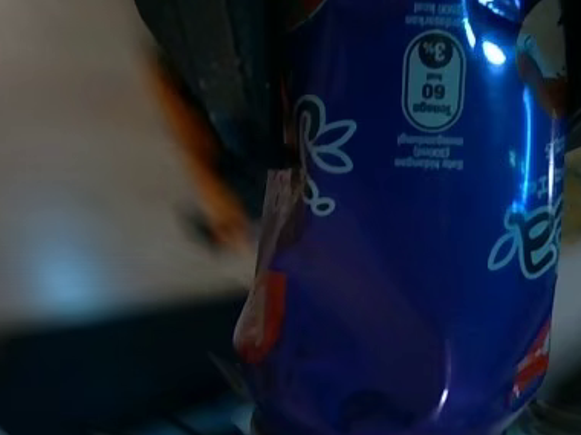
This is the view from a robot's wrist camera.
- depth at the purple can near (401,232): 7cm.
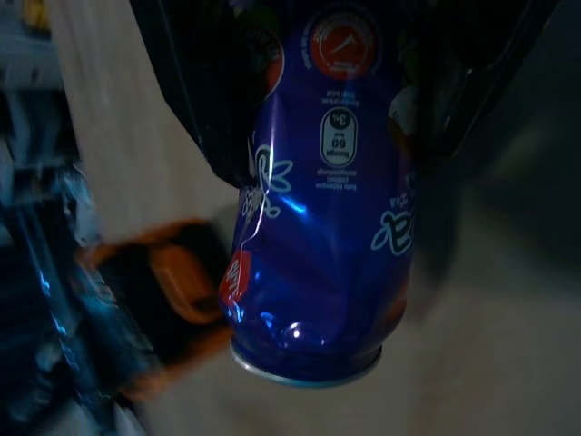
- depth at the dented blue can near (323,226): 7cm.
